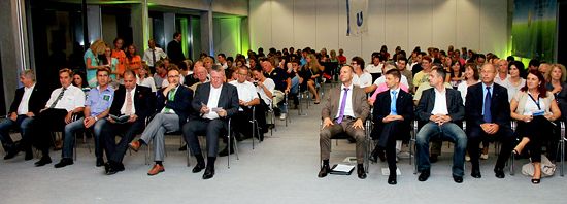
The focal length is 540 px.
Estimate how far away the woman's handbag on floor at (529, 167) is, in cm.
572.3
